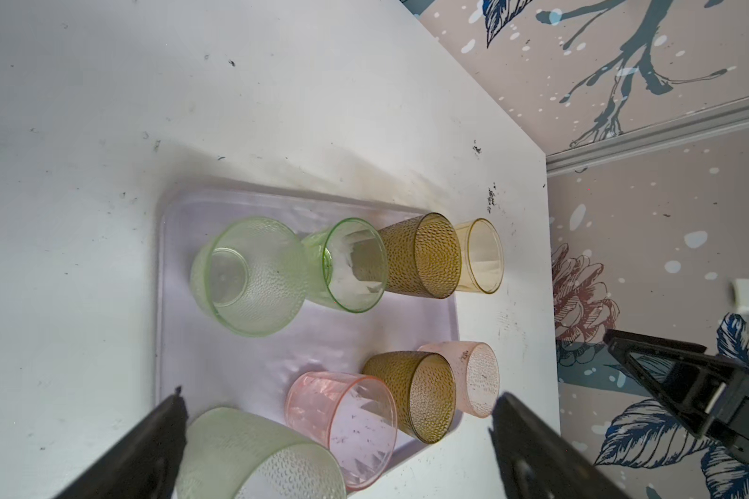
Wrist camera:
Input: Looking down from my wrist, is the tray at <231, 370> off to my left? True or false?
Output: True
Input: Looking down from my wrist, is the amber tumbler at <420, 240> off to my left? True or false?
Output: False
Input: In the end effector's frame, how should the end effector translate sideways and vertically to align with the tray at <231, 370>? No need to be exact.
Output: The alignment correction needed for the tray at <231, 370> in gripper coordinates is 0.09 metres left and 0.13 metres down.
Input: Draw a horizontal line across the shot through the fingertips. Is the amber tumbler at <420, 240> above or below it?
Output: In the shot, the amber tumbler at <420, 240> is above the fingertips.
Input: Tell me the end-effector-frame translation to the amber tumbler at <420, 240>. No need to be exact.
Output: You'd move 0.08 metres right, 0.05 metres down and 0.19 metres forward.
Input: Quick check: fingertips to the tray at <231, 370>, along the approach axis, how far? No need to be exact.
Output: That'd be 0.13 metres.
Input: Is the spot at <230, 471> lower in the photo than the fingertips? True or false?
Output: True.
